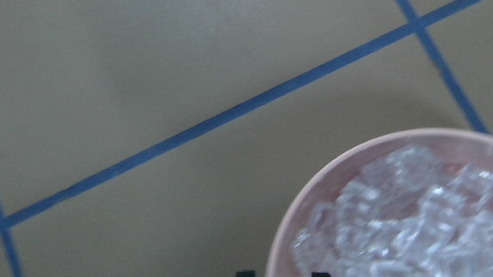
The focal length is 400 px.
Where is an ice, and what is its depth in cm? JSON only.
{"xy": [474, 182], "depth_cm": 26.4}
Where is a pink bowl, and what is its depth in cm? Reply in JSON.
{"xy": [459, 147], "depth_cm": 24.7}
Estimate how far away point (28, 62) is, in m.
0.37
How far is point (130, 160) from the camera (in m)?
0.34
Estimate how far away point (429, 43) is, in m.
0.34
